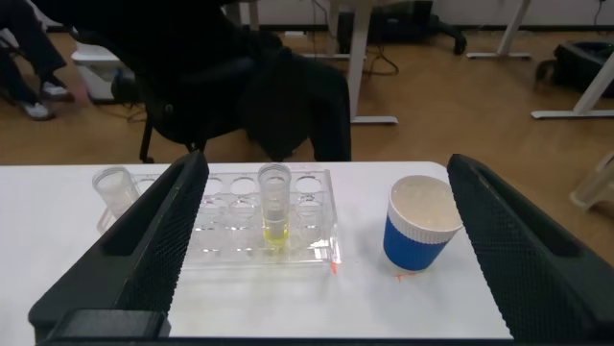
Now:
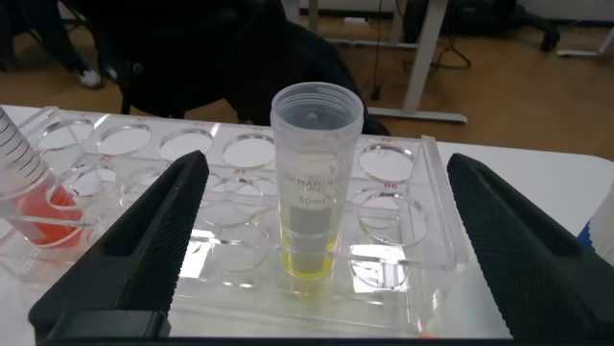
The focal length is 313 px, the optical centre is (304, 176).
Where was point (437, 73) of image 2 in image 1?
[371, 80]
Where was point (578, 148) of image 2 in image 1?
[483, 136]
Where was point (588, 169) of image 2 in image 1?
[424, 169]
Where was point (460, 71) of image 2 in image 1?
[389, 77]
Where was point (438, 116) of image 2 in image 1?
[373, 119]
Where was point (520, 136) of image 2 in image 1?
[440, 131]
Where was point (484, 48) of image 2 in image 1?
[409, 54]
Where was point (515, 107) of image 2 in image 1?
[435, 105]
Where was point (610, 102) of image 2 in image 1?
[506, 96]
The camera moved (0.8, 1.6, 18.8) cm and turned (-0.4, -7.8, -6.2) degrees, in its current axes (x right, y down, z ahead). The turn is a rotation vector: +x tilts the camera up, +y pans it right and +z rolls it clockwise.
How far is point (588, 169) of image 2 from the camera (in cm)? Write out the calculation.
Same point in image 1: (424, 169)
Lens distortion: small
Corrected for the turn = (424, 169) rotated by (0.4, 7.8, 6.2) degrees = (476, 183)
Shift in x = 476 - 588 = -112 px
Pixels from centre = 476 - 304 = 172 px
Depth = (focal length * move right - pixels from centre * move ahead) / shift = (313 * 0.8 - 172 * 18.8) / (-112) = (250.4 - 3233.6) / (-112) = -2983.2 / (-112) = 26.6 cm
